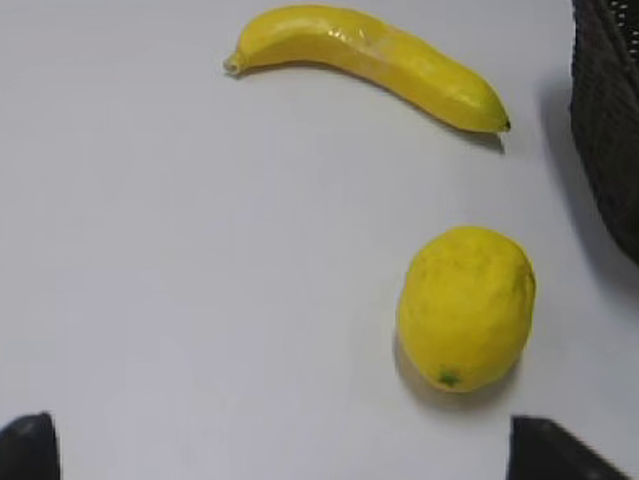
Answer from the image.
depth reading for the lemon at 467,305: 37.0 cm.
point 158,5 distance from viewpoint: 59.2 cm.
point 143,279 range from camera: 43.4 cm.
lens-to-point 457,275 distance: 37.9 cm.
spatial distance point 485,36 to point 457,275: 28.8 cm.
point 485,36 z-depth: 60.7 cm.
distance camera to point 524,181: 51.3 cm.
depth of point 169,8: 59.2 cm.
